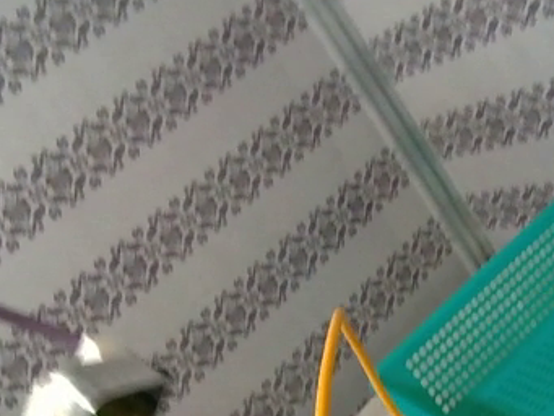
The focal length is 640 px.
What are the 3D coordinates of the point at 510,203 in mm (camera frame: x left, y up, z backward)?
(-334, 6, -899)

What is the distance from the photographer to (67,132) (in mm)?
779

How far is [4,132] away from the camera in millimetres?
752

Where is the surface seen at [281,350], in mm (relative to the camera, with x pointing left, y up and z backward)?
(-7, -197, -872)

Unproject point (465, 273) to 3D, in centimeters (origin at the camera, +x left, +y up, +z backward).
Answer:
(-30.4, -10.6, -101.0)

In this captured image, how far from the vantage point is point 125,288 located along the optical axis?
2.605ft

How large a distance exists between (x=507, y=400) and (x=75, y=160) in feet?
1.858

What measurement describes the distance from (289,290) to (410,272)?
20.4 centimetres

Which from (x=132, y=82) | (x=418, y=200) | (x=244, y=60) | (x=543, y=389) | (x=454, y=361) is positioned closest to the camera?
(x=543, y=389)

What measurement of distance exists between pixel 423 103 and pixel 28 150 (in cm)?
51.6

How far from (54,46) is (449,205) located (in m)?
0.584

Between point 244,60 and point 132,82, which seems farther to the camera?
point 244,60

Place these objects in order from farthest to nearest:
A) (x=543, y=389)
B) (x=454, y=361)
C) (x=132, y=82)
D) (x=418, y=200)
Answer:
(x=418, y=200) → (x=132, y=82) → (x=454, y=361) → (x=543, y=389)

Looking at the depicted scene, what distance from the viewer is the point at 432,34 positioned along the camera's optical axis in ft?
2.668

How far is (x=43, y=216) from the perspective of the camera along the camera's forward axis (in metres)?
0.762

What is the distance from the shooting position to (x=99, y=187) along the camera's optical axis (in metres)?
0.790

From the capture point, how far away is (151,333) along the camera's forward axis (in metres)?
0.802

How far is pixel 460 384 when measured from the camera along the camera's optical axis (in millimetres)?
701

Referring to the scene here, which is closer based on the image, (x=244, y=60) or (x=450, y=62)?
(x=450, y=62)

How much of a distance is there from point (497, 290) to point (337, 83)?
380 mm

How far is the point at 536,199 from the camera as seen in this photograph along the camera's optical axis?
0.852 metres

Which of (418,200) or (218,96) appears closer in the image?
(218,96)

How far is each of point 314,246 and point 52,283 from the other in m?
0.347
